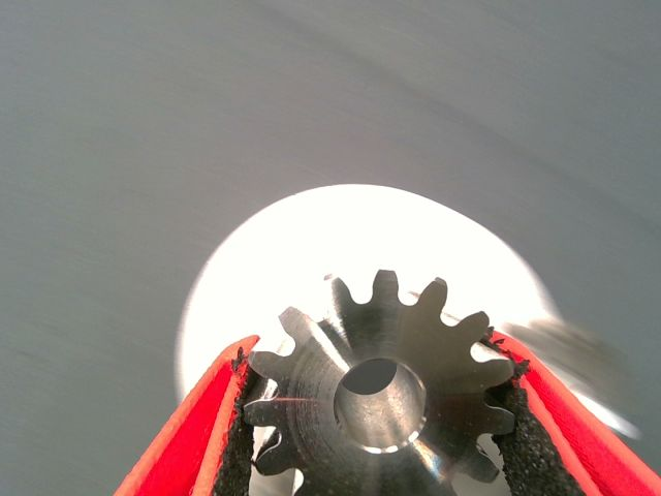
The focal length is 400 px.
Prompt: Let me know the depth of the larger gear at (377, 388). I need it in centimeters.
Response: Maybe 7.9 centimeters.

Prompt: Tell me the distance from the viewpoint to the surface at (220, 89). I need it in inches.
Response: Approximately 6.3 inches.

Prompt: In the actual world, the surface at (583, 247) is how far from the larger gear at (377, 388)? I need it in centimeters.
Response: Somewhere around 13.2 centimeters.

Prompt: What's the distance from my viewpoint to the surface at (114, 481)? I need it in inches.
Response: The surface at (114, 481) sits about 5.5 inches away.

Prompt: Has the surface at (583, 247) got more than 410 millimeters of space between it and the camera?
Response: No.

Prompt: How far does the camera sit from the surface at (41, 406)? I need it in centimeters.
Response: 14.2 centimeters.

